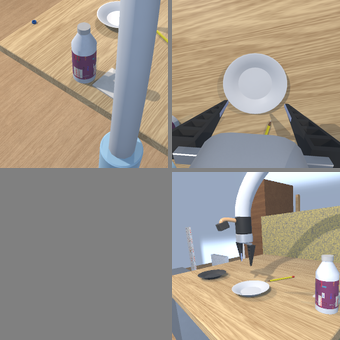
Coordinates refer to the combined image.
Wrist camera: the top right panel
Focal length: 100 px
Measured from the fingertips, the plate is 4 inches away.
